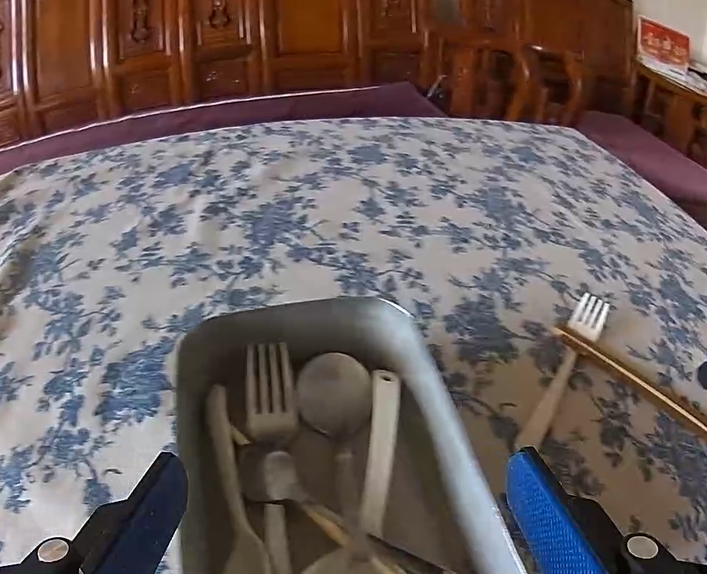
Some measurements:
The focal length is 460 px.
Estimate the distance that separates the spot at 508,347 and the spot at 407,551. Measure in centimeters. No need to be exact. 16 centimeters.
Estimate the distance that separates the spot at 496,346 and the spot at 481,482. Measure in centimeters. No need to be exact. 15 centimeters.
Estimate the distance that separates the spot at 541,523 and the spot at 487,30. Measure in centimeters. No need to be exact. 146 centimeters.
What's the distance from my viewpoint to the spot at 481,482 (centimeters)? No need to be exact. 16 centimeters.
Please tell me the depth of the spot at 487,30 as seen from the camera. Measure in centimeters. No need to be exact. 121 centimeters.
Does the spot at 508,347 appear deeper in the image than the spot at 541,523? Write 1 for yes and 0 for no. 1
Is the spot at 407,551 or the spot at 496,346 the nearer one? The spot at 407,551.
